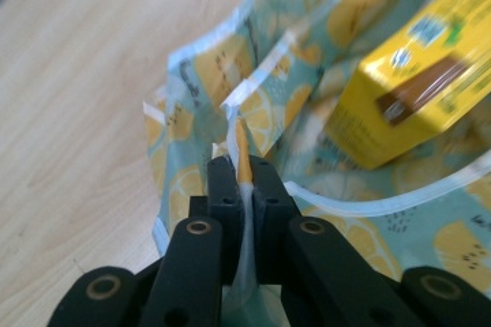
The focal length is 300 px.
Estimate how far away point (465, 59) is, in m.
0.110
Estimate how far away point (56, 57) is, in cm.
28.8
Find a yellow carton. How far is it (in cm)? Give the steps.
Location: (419, 82)
Endpoints: (387, 40), (455, 121)
Span in pixels = √((455 - 387)² + (121 - 40)²) = 106 px
Real span ≈ 3.9 cm
Depth = focal length × real span / span in pixels = 300 × 3.9 / 106 = 11.0 cm
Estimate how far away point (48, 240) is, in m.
0.252
